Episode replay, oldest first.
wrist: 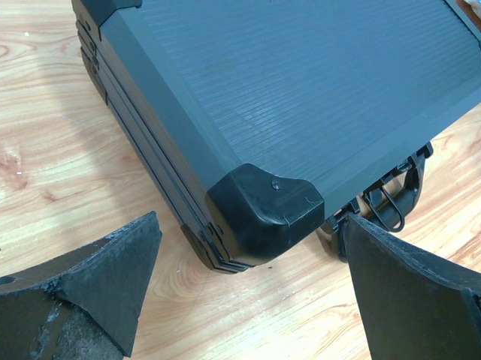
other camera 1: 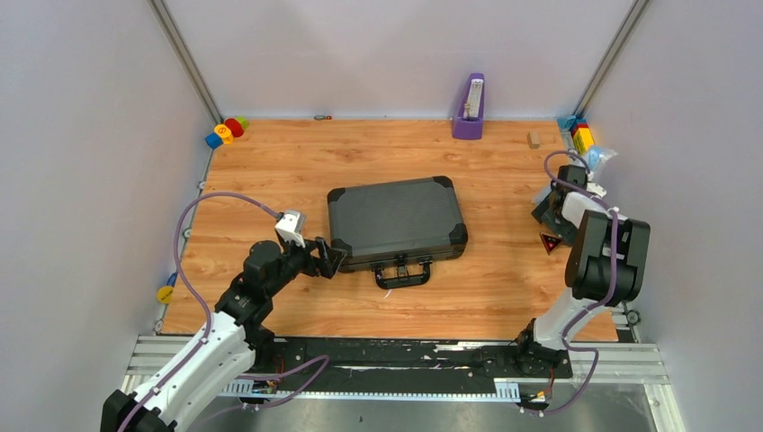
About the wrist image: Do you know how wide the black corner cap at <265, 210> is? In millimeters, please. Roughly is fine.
Best guess: 54 millimeters.
